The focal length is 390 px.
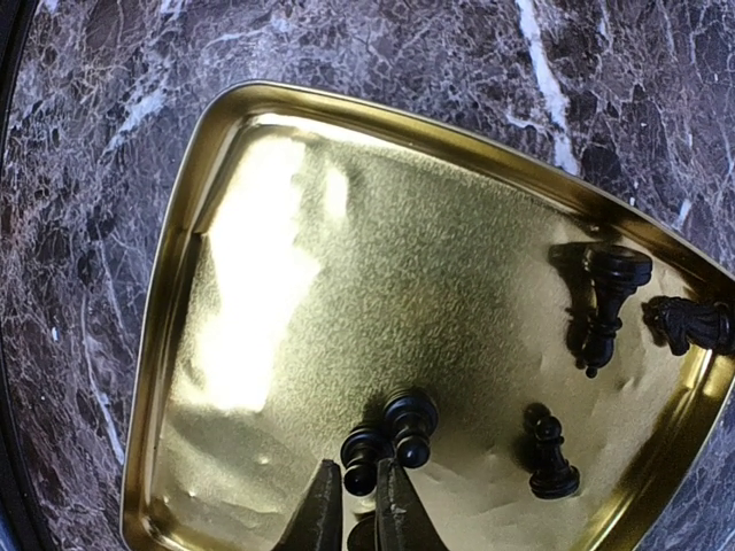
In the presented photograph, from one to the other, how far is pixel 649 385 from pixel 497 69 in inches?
4.20

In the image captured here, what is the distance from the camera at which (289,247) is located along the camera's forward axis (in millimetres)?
104

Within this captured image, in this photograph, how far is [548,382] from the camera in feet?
0.333

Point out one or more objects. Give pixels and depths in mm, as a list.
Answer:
- small pawn (549, 456): 96 mm
- knight (693, 323): 86 mm

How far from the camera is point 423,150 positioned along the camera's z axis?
0.098 metres

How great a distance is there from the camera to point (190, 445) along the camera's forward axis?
115mm

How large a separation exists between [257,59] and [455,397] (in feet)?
0.373

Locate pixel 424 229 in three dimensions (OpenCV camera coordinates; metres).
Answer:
(0.017, -0.012, 0.100)

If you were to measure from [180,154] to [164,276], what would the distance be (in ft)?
0.123

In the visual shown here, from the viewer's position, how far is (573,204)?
94 mm

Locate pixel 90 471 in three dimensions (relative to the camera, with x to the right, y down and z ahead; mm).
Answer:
(-113, 82, 126)

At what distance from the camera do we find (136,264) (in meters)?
0.113

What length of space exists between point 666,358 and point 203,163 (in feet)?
0.493

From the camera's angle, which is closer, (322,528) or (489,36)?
(322,528)

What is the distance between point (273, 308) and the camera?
0.107 meters

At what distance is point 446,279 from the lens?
0.101 meters

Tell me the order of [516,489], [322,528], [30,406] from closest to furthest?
[322,528], [516,489], [30,406]

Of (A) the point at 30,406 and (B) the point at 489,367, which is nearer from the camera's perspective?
(B) the point at 489,367
